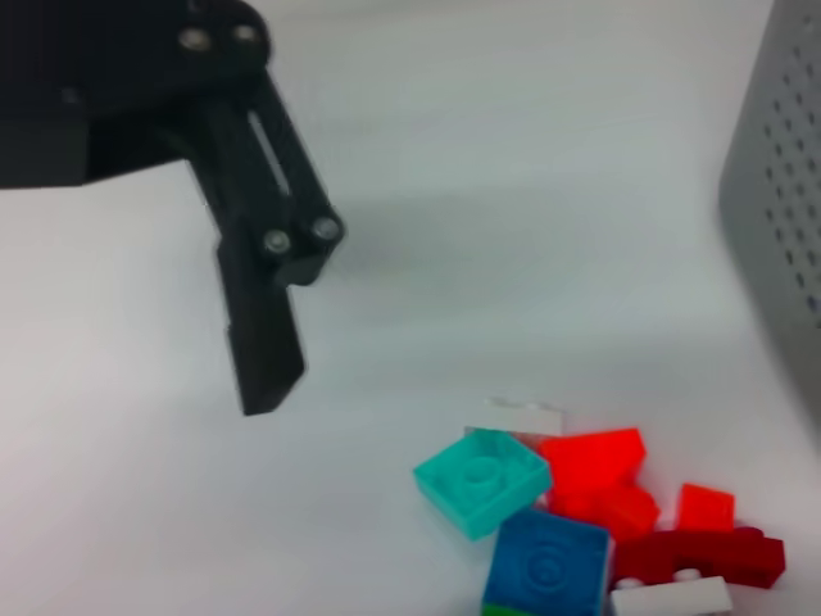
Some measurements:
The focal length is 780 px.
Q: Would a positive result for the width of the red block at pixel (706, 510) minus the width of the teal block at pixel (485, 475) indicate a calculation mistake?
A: yes
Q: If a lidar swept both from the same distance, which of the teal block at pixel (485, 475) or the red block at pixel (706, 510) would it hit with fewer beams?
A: the red block
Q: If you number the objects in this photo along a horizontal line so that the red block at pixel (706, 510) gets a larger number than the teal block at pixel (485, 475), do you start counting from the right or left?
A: left
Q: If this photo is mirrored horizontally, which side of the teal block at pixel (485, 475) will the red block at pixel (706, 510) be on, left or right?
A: left
